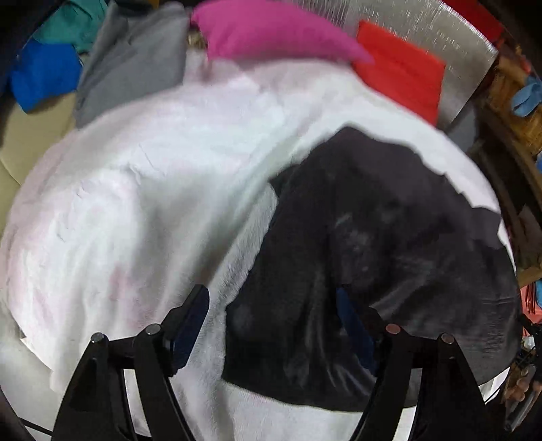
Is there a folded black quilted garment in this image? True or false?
True

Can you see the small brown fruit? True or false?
False

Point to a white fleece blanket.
(135, 203)

